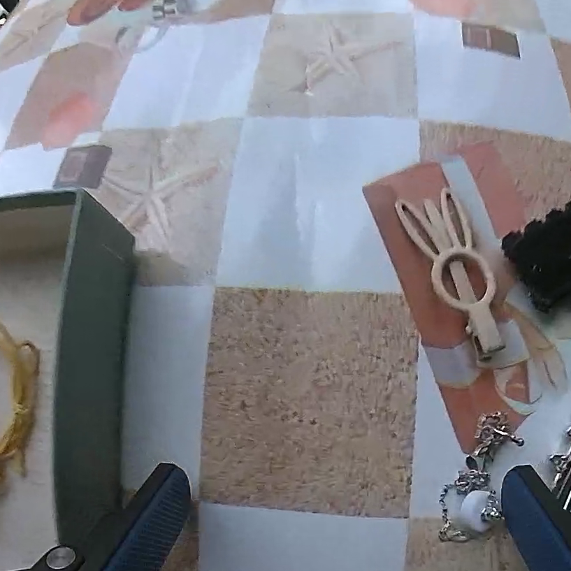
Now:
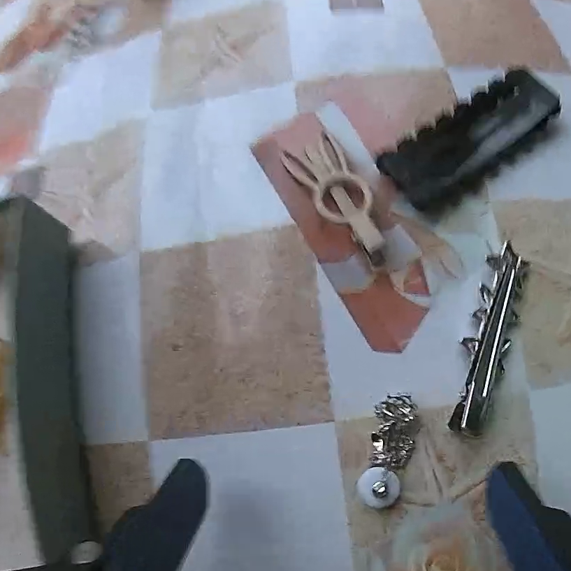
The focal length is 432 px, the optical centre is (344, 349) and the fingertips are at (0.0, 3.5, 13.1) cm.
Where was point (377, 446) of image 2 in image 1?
[443, 546]
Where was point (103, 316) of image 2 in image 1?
[163, 351]
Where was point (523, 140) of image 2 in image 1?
out of view
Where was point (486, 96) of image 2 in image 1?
out of view
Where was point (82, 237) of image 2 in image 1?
[145, 247]
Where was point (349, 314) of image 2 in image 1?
[445, 409]
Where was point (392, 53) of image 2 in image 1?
[525, 111]
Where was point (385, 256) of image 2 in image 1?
[495, 354]
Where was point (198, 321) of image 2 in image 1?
[275, 383]
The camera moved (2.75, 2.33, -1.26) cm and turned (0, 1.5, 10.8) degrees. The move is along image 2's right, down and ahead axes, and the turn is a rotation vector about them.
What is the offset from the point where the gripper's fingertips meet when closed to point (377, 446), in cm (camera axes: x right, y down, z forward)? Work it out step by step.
Same point in image 1: (443, 546)
Lens distortion: too large to triangulate
Estimated depth ~ 13.1 cm
Right of the camera = (x - centre x) * depth / focal length = (377 - 344) * 13.1 / 432 = 1.0 cm
Down from the camera = (y - centre y) * depth / focal length = (446 - 349) * 13.1 / 432 = 2.9 cm
Offset = (right, down, depth) - fingertips = (1.0, 2.9, 13.1) - (0.0, 3.5, 13.1) = (1.0, -0.6, 0.0) cm
If I closed now, would that point be between the fingertips? yes
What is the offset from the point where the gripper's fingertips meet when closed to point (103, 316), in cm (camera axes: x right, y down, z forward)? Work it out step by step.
Same point in image 1: (163, 351)
Lens distortion: too large to triangulate
Estimated depth ~ 13.9 cm
Right of the camera ~ -8.7 cm
Down from the camera ~ -1.2 cm
Offset = (right, down, depth) - fingertips = (-8.7, -1.2, 13.9) - (0.0, 3.5, 13.1) = (-8.7, -4.7, 0.8) cm
If I closed now, would that point be between the fingertips? no
